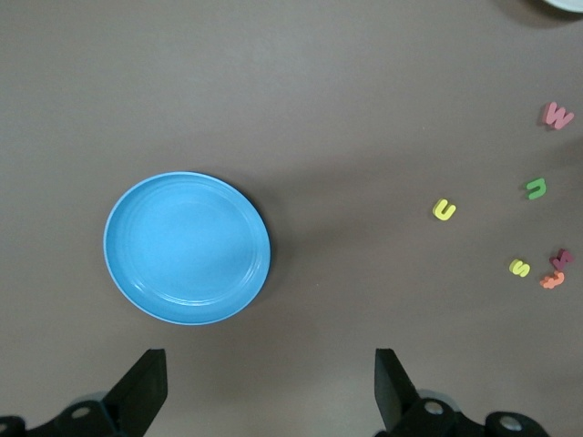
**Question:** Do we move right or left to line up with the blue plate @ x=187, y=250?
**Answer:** left

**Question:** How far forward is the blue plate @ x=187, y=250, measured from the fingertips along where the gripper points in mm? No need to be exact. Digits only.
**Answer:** 283

